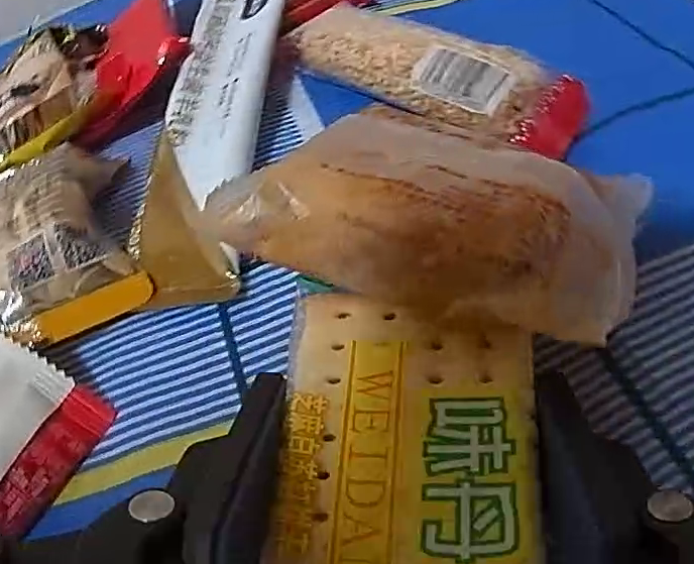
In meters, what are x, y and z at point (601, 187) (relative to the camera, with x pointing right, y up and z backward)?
(0.056, 0.020, -0.127)

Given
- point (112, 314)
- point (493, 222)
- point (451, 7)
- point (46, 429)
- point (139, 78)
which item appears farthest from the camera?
point (451, 7)

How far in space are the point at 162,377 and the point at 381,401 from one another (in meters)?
0.067

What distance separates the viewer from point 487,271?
0.366 feet

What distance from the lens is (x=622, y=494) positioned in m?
0.078

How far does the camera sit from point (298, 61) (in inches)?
8.46

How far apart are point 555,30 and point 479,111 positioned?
8.0 centimetres

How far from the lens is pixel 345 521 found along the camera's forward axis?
97mm

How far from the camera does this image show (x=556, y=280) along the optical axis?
10.9 cm

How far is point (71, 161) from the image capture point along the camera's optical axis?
0.573 ft

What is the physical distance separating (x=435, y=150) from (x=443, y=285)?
3.1 centimetres

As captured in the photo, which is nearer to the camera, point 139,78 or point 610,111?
point 610,111

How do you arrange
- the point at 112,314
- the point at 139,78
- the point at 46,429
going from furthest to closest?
1. the point at 139,78
2. the point at 112,314
3. the point at 46,429

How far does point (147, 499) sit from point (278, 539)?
0.082 feet

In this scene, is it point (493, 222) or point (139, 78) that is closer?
point (493, 222)

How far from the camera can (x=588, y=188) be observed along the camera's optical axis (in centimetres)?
12.3

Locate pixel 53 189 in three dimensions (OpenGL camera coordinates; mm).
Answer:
(-86, 25, -166)

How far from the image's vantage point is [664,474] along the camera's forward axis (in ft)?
0.357

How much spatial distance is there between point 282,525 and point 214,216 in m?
0.067

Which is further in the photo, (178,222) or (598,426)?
(178,222)

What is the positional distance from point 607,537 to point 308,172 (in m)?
0.088

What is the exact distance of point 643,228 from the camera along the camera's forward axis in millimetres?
148

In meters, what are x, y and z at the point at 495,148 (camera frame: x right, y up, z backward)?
(0.033, 0.029, -0.132)
